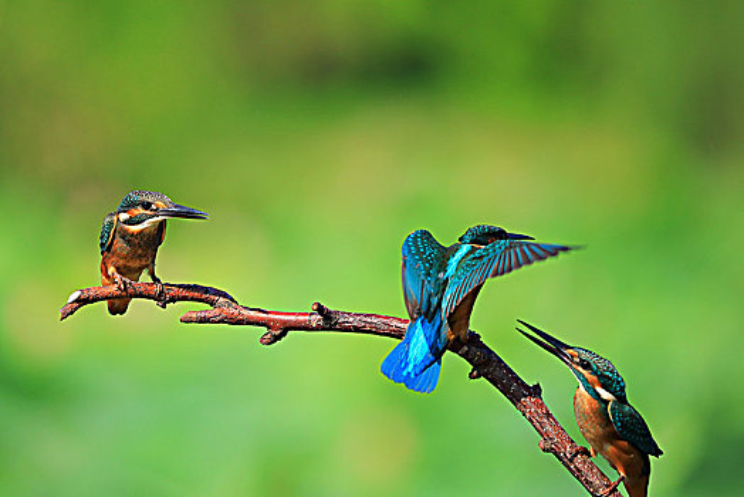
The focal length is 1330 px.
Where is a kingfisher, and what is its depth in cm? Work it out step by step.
Location: (450, 293)
Opposite edges: (386, 375), (500, 227)
Apparent size = √((500 - 386)² + (375 - 227)²) = 187 px
Physical size ≈ 10.8 cm
Depth = focal length × physical size / apparent size = 1330 × 10.8 / 187 = 76.8 cm
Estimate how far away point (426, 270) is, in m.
0.788
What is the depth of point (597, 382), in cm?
80.9
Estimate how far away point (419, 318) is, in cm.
76.6
